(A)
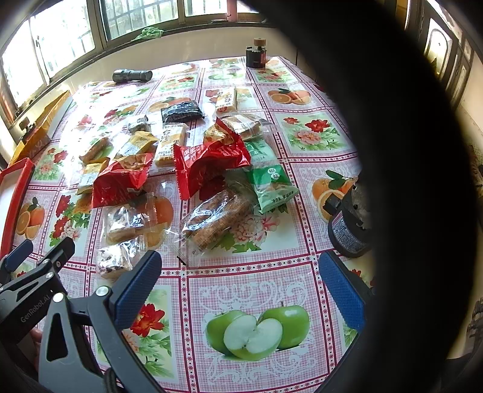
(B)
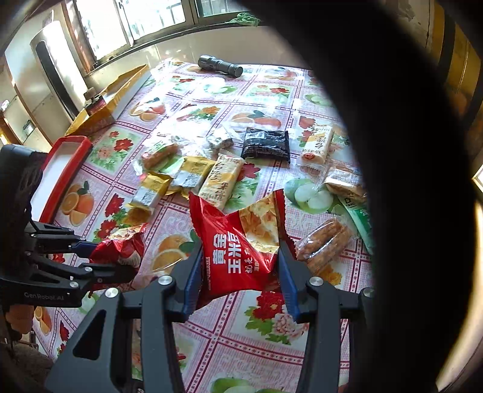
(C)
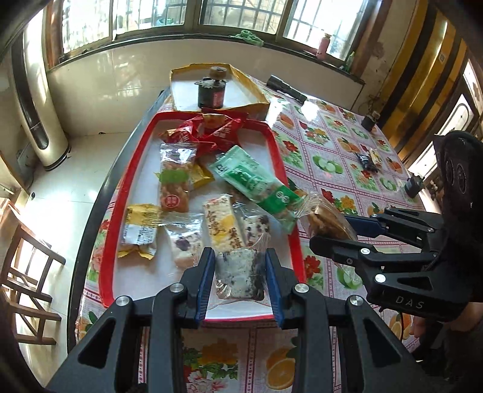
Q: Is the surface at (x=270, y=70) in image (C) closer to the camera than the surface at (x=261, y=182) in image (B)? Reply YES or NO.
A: NO.
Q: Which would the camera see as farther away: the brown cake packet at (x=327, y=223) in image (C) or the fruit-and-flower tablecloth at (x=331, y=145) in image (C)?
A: fruit-and-flower tablecloth
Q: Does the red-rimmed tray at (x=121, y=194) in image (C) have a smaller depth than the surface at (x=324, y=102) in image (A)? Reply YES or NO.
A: YES.
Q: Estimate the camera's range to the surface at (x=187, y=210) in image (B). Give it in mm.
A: 223
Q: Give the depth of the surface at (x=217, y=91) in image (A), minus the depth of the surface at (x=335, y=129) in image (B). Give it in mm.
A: 63
